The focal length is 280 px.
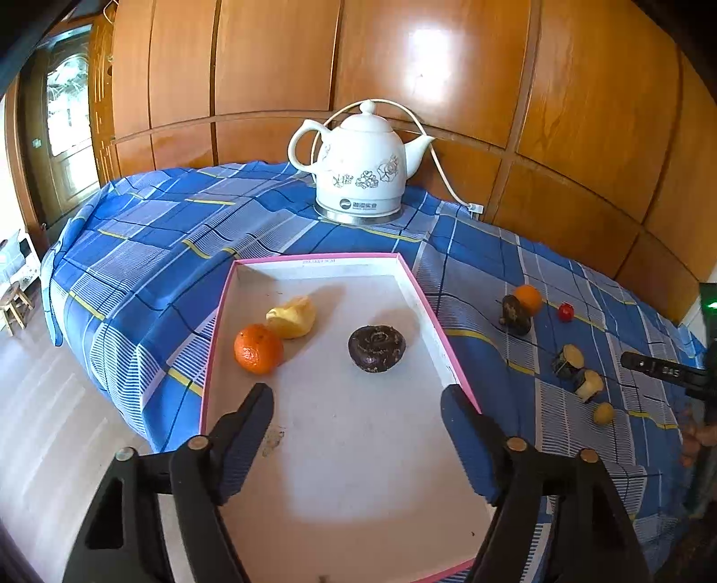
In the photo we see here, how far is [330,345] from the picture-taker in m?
0.239

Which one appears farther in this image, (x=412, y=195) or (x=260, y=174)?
(x=260, y=174)

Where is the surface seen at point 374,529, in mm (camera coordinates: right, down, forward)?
(12, 137, 135)

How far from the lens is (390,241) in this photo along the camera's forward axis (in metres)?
0.383

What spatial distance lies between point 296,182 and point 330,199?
168 mm

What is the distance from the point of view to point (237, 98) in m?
0.508

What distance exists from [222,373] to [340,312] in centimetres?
12.6

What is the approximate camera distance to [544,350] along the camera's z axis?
0.268 m

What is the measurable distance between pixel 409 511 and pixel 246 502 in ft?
0.350

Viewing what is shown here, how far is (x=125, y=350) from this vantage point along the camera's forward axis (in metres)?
0.203

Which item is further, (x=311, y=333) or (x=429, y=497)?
(x=311, y=333)

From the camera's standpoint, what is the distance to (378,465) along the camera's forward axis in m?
0.168

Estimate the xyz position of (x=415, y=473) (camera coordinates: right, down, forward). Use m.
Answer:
(0.041, 0.111, 0.165)

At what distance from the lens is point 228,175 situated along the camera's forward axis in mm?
585

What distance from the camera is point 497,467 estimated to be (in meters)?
0.060

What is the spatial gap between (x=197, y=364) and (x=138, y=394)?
69 mm

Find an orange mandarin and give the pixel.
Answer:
(257, 349)

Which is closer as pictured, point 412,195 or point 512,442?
point 512,442
